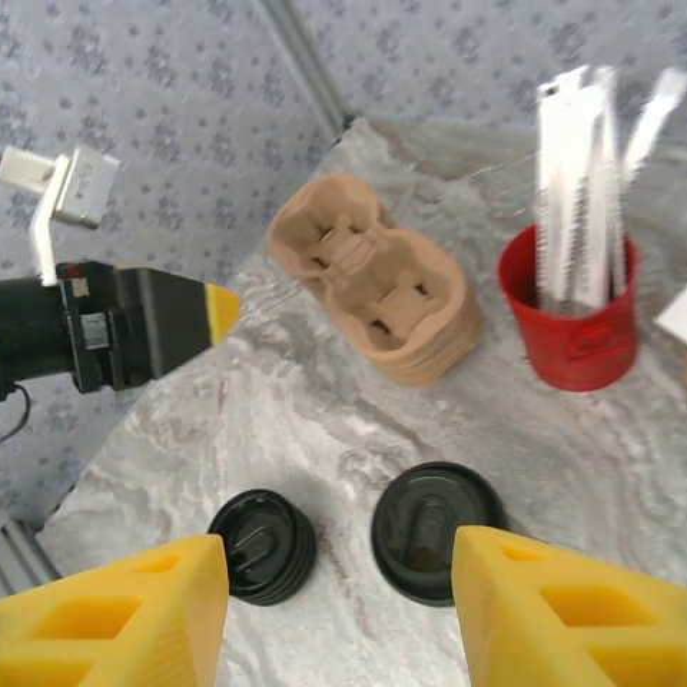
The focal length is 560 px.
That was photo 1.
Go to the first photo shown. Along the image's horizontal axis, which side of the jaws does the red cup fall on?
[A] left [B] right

[B] right

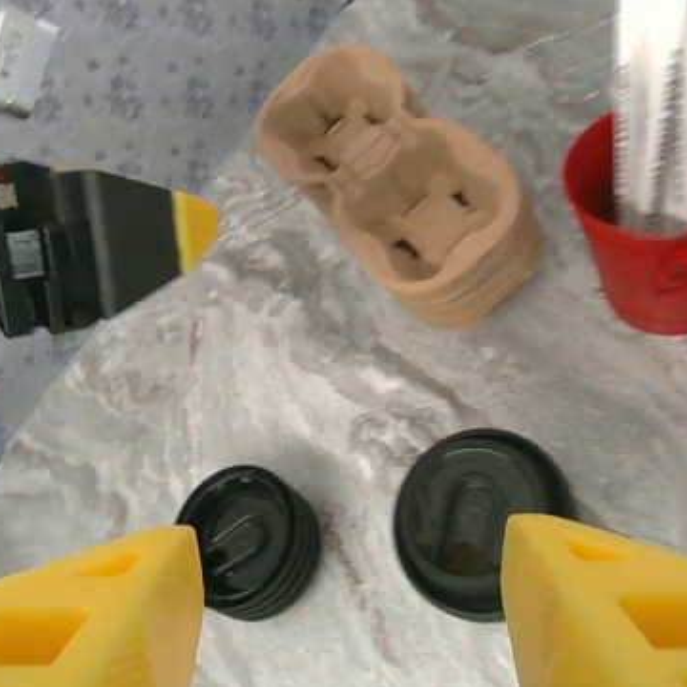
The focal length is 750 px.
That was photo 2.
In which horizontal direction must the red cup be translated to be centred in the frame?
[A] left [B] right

[A] left

